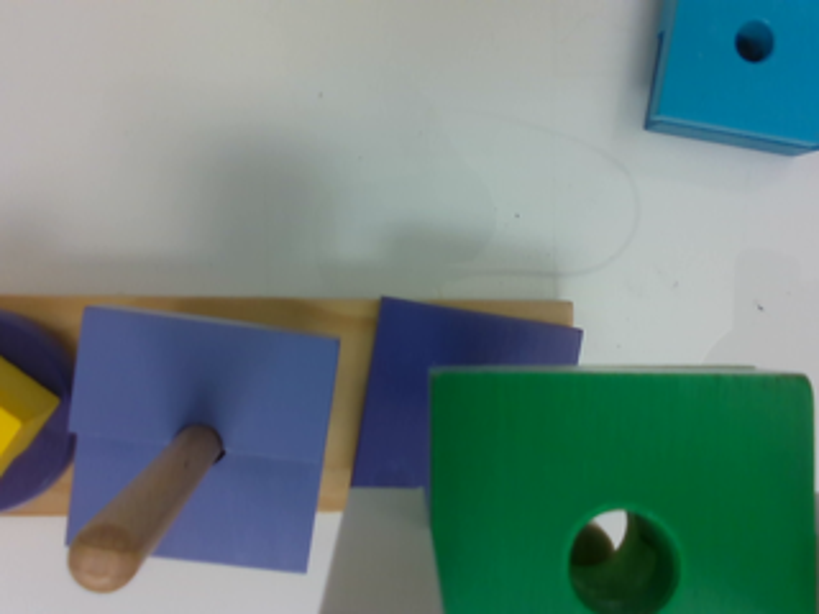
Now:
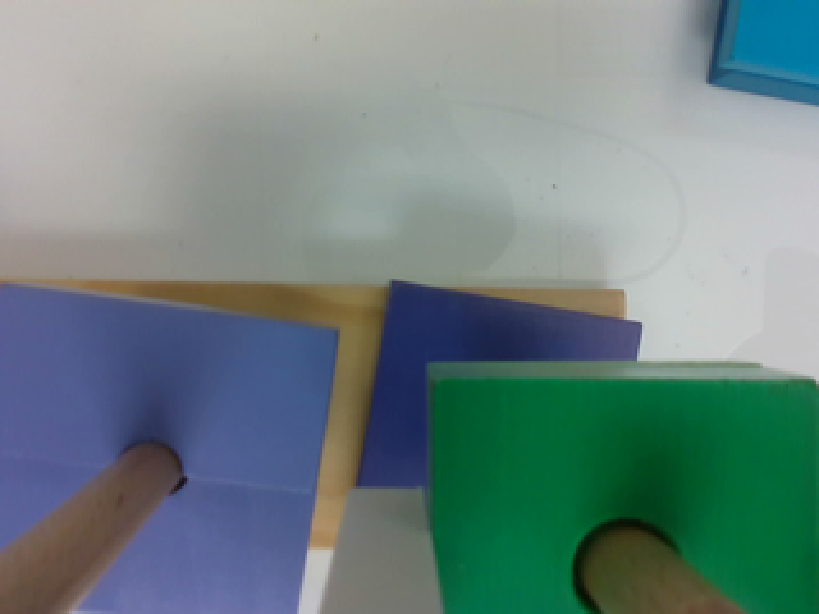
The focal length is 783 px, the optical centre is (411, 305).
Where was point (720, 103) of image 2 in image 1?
[654, 146]
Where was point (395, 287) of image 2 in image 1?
[385, 302]
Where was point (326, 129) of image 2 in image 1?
[328, 169]
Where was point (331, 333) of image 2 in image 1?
[333, 342]
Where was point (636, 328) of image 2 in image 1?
[577, 334]
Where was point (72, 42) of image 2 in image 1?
[119, 99]
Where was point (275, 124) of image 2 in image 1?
[286, 165]
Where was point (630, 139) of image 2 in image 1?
[580, 176]
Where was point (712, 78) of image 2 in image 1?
[647, 125]
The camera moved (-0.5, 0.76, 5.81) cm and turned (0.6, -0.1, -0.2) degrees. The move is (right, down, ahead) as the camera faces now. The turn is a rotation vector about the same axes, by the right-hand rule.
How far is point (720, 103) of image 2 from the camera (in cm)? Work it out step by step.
In image 1: (654, 146)
Lens distortion: small
With the camera's turn undone = (654, 146) rotated by (-0.6, 0.1, 0.2) degrees = (656, 155)
Shift in x = 656 - 720 = -64 px
Pixels from centre = 656 - 411 = 245 px
Depth = (focal length * move right - pixels from centre * move ahead) / shift = (783 * (-0.5) - 245 * 5.81) / (-64) = (-391.5 - 1423.45) / (-64) = -1814.95 / (-64) = 28.4 cm
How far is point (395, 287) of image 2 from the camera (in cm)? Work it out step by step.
In image 1: (385, 302)
Lens distortion: small
With the camera's turn undone = (385, 302) rotated by (-0.6, 0.1, 0.2) degrees = (386, 310)
Shift in y = 310 - 287 = 23 px
Pixels from centre = 310 - 305 = 5 px
Depth = (focal length * move down - pixels from centre * move ahead) / shift = (783 * 0.76 - 5 * 5.81) / 23 = (595.08 - 29.05) / 23 = 566.03 / 23 = 24.6 cm
